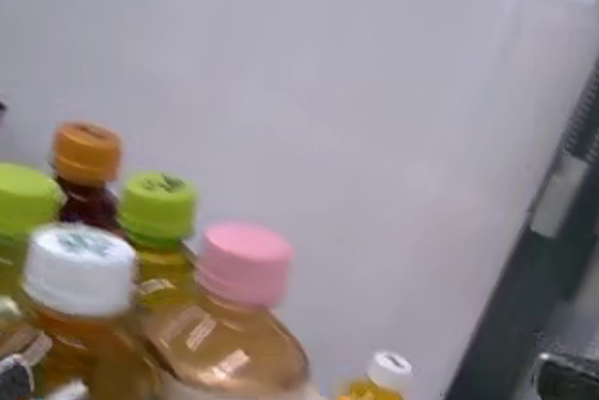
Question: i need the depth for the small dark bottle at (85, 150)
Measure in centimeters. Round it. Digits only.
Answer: 32

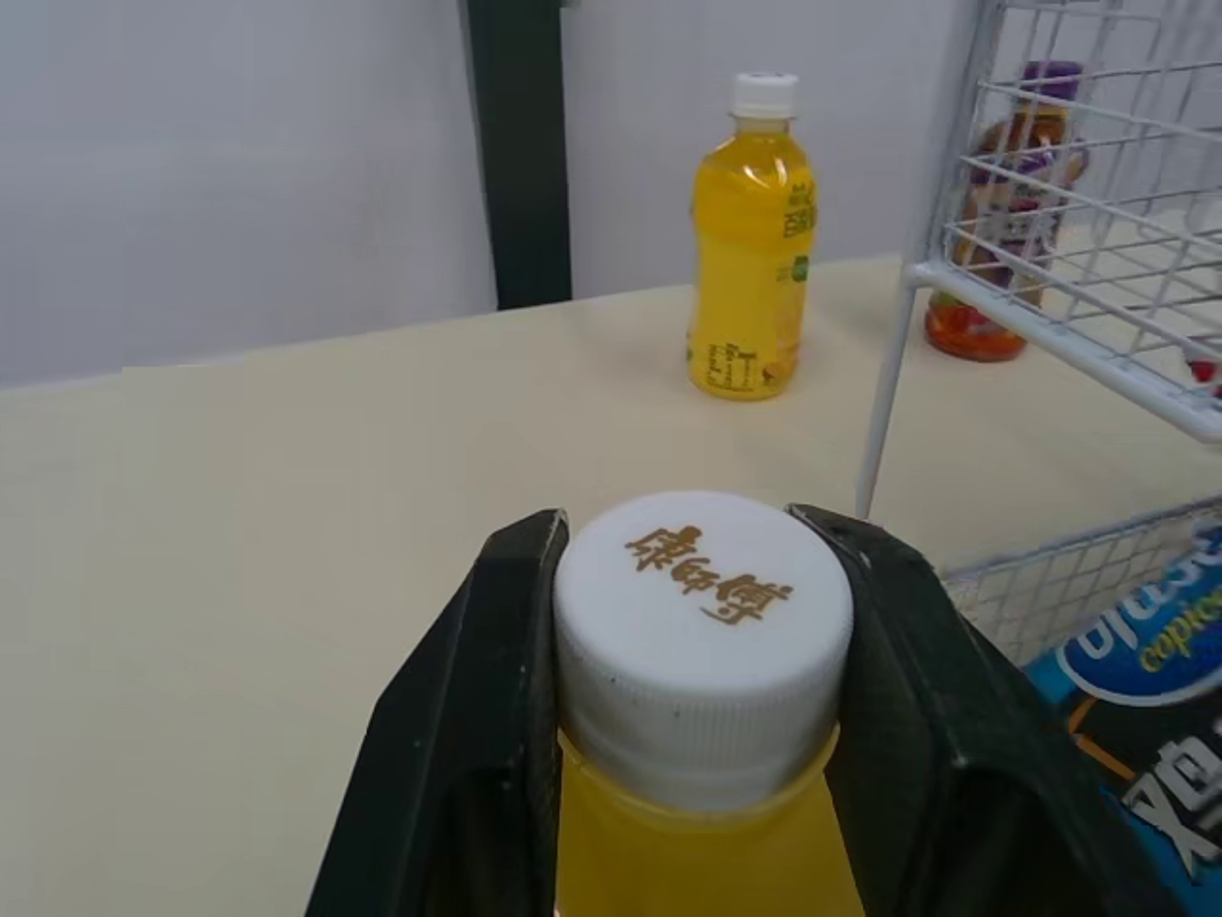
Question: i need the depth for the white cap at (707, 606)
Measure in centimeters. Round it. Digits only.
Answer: 7

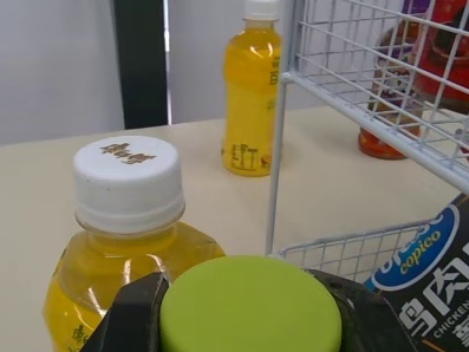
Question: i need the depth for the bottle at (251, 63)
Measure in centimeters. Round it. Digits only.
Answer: 40

